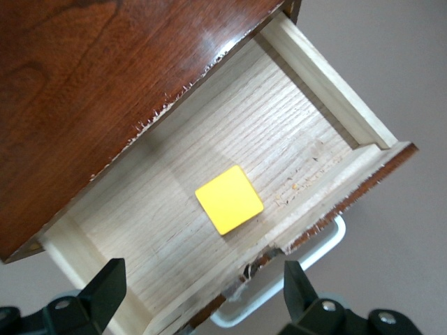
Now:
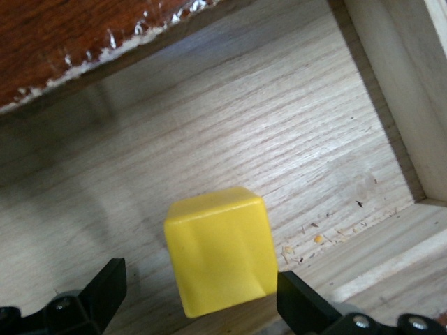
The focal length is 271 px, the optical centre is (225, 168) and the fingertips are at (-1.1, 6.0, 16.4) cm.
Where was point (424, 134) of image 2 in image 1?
[336, 107]
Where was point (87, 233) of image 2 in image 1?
[161, 211]
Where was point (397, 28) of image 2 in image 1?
[296, 56]
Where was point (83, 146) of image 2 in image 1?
[148, 164]
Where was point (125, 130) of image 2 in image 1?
[168, 150]
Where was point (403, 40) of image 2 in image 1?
[301, 62]
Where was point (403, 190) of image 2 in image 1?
[342, 144]
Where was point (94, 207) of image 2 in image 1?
[161, 196]
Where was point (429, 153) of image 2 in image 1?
[344, 117]
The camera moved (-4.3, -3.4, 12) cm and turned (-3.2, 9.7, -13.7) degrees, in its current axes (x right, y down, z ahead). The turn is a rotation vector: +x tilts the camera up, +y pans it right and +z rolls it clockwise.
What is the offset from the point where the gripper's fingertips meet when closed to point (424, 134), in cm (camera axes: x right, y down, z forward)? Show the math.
Same point in image 1: (336, 107)
Lens distortion: small
With the camera's turn undone = (336, 107) rotated by (3.2, -9.7, 13.7) degrees = (299, 117)
Parallax in x = 299 - 424 = -125 px
Pixels from centre = 299 - 225 = 74 px
Depth = (focal length * move right - pixels from centre * move ahead) / parallax = (271 * (-4.3) - 74 * 12) / (-125) = (-1165.3 - 888) / (-125) = -2053.3 / (-125) = 16.4 cm
Right of the camera ~ 12.2 cm
Down from the camera ~ -2.1 cm
From the fingertips = (right, down, depth) - fingertips = (12.2, -2.1, 16.4) - (-1.1, 6.0, 16.4) = (13.3, -8.1, 0.0) cm
Is that point where the fingertips would close? no
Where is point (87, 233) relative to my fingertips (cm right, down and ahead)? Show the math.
Same point in image 1: (161, 211)
Lens distortion: small
With the camera's turn undone = (161, 211) rotated by (3.2, -9.7, 13.7) degrees = (104, 175)
Parallax in y = 175 - 233 = -58 px
Pixels from centre = 175 - 168 = 7 px
Depth = (focal length * move down - pixels from centre * move ahead) / parallax = (271 * (-3.4) - 7 * 12) / (-58) = (-921.4 - 84) / (-58) = -1005.4 / (-58) = 17.3 cm
Right of the camera = (x - centre x) * depth / focal length = (87 - 225) * 17.3 / 271 = -8.8 cm
Down from the camera = (y - centre y) * depth / focal length = (233 - 168) * 17.3 / 271 = 4.1 cm
From the fingertips = (right, down, depth) - fingertips = (-8.8, 4.1, 17.3) - (-1.1, 6.0, 16.4) = (-7.7, -1.9, 0.9) cm
Is that point where the fingertips would close? no
